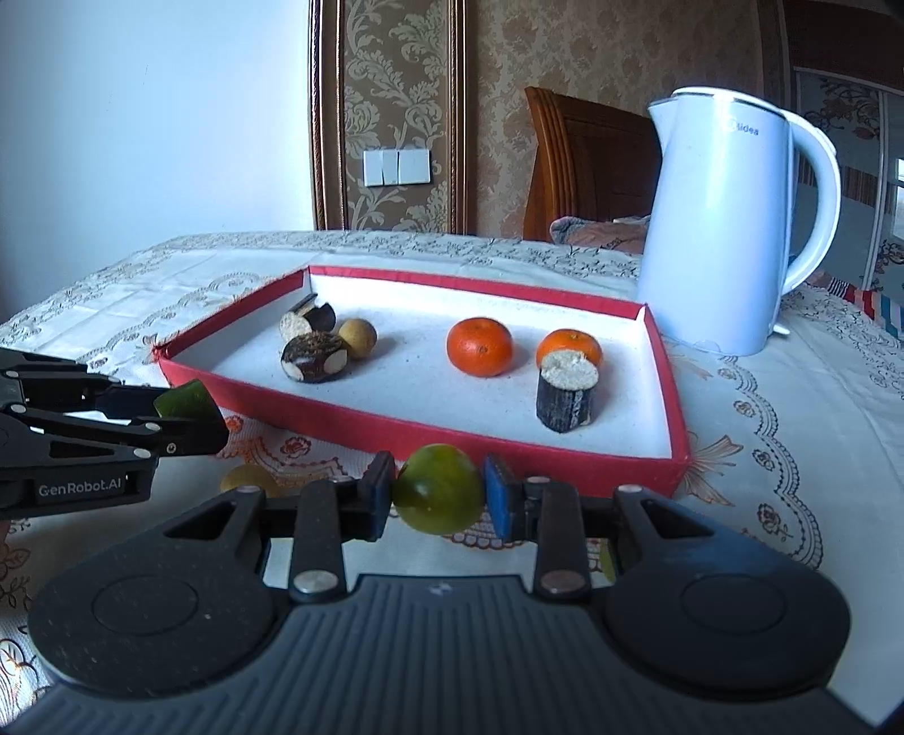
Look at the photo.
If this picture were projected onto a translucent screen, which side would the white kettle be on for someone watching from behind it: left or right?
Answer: left
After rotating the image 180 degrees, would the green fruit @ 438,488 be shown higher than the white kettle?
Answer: yes
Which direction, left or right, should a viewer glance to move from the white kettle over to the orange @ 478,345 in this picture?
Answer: left
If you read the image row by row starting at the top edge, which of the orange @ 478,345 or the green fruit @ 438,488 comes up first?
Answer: the orange
